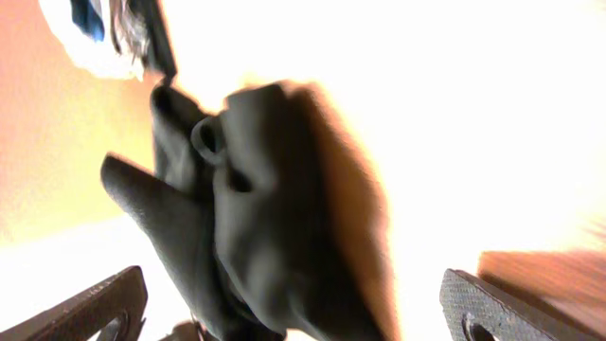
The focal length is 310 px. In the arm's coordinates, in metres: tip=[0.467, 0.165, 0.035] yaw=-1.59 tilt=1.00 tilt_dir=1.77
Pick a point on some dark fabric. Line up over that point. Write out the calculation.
Dark fabric: pixel (232, 217)
Where the gripper would land: (404, 223)
Offset right in the image ≈ -0.050 m
Offset up in the image ≈ -0.011 m
Image right, in the arm's axes = (cos(yaw), sin(yaw)) = (cos(-1.59), sin(-1.59)) = (-0.019, -1.000)
Image up, in the arm's axes = (-sin(yaw), cos(yaw)) = (1.000, -0.019)
Move = offset right * image right + offset up * image up = -0.050 * (-0.019, -1.000) + (-0.011) * (1.000, -0.019) = (-0.010, 0.050) m
Target = tip + move = (0.467, 0.165) + (-0.010, 0.050) = (0.457, 0.215) m
Length of the move = sqrt((-0.010)^2 + 0.050^2) = 0.051 m
Lined up before the move (within 0.02 m)? 0.051 >= 0.02, so no
